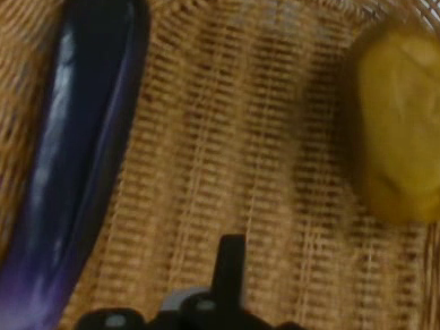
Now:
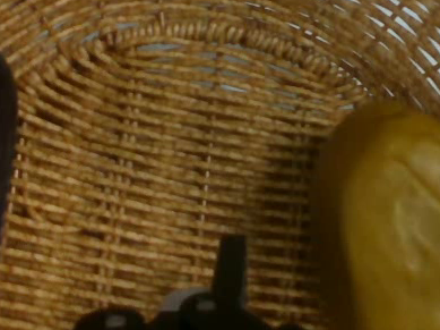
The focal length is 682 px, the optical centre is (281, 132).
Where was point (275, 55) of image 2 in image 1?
[318, 3]
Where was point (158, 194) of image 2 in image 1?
[236, 92]
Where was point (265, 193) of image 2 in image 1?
[309, 92]
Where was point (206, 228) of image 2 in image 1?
[269, 114]
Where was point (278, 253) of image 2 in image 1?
[318, 132]
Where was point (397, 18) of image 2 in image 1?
out of view
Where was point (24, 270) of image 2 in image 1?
[149, 135]
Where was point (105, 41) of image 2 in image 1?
out of view
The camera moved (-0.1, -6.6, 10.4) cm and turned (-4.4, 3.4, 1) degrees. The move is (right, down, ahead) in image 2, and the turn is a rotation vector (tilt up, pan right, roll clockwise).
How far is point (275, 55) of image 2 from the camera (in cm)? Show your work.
Match in image 1: (318, 3)
Lens distortion: small
Without the rotation = (318, 3) rotated by (4.4, -3.4, -1) degrees = (275, -52)
Disparity in y = -52 - 55 = -107 px
Pixels from centre = -52 - 132 = -184 px
Depth = (focal length · move down - pixels from centre · move ahead) / disparity = (682 · (-6.6) - (-184) · 10.4) / (-107) = (-4501.2 - (-1913.6)) / (-107) = -2587.6 / (-107) = 24.2 cm
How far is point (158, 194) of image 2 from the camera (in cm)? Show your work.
Match in image 1: (236, 92)
Lens distortion: small
Without the rotation = (236, 92) rotated by (4.4, -3.4, -1) degrees = (193, 40)
Disparity in y = 40 - 194 = -154 px
Pixels from centre = 40 - 132 = -92 px
Depth = (focal length · move down - pixels from centre · move ahead) / disparity = (682 · (-6.6) - (-92) · 10.4) / (-154) = (-4501.2 - (-956.8)) / (-154) = -3544.4 / (-154) = 23.0 cm
